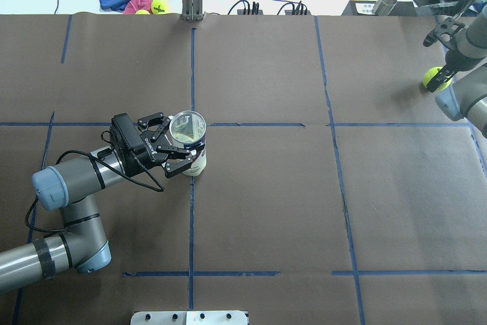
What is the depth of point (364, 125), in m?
0.899
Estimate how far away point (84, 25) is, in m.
1.015
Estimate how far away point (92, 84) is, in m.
0.940
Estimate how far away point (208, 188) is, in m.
0.828
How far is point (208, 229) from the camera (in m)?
0.794
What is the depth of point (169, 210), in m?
0.812
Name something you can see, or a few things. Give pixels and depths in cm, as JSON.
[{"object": "blue cloth", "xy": [115, 5], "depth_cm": 117.5}, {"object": "yellow spare tennis ball", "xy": [158, 6], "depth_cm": 111.8}, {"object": "small metal cup", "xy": [381, 7], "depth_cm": 107.3}, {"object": "aluminium frame post", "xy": [191, 9], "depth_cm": 98.9}]
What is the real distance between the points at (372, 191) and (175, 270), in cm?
55.0
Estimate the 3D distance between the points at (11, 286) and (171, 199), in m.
0.389
